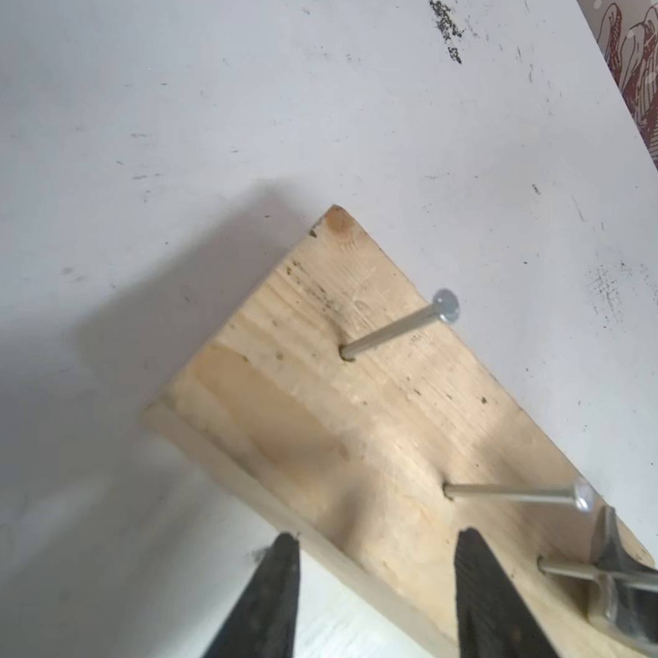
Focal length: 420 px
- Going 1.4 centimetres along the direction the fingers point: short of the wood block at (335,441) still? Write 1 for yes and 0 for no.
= 1
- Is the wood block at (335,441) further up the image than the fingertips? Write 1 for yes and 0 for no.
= 1
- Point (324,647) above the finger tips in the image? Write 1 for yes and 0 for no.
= 0
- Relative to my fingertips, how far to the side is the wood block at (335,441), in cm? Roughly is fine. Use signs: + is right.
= -1
